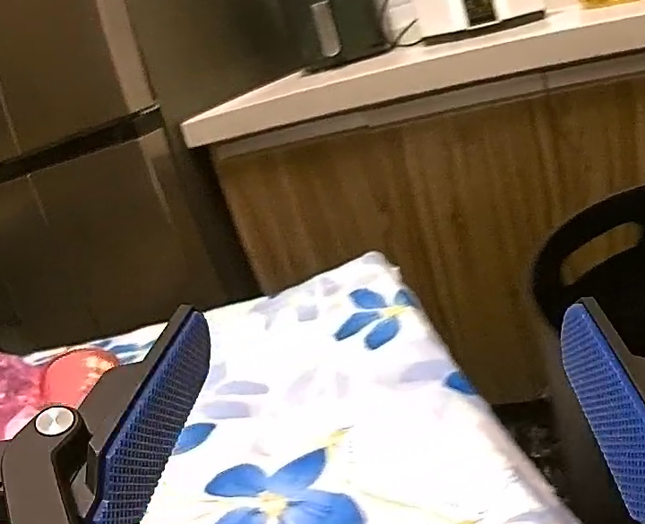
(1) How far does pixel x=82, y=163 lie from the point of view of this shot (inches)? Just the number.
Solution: 37.5
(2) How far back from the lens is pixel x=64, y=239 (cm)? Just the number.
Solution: 107.8
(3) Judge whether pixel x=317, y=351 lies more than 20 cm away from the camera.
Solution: Yes.
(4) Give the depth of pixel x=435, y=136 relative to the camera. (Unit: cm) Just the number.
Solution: 82.7
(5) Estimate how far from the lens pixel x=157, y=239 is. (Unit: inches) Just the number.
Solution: 38.1
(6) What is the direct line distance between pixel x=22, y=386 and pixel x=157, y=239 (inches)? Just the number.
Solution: 22.5
